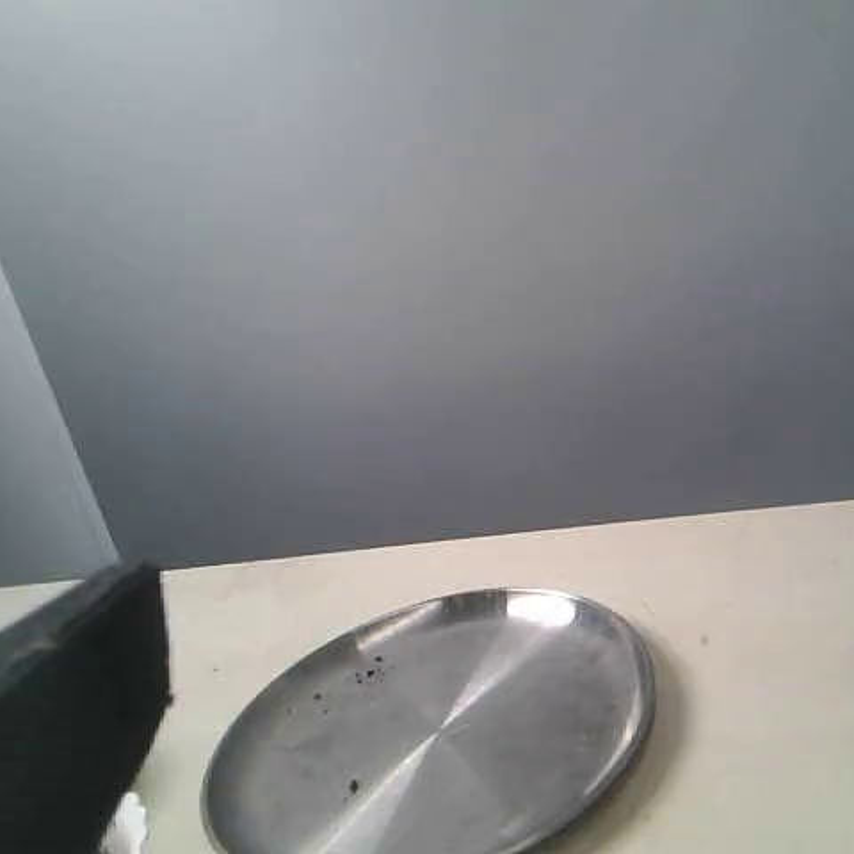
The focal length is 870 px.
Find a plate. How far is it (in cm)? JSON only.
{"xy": [429, 730], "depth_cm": 49.0}
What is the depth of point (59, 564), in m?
1.29
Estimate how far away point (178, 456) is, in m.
1.09
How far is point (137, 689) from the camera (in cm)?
11.0
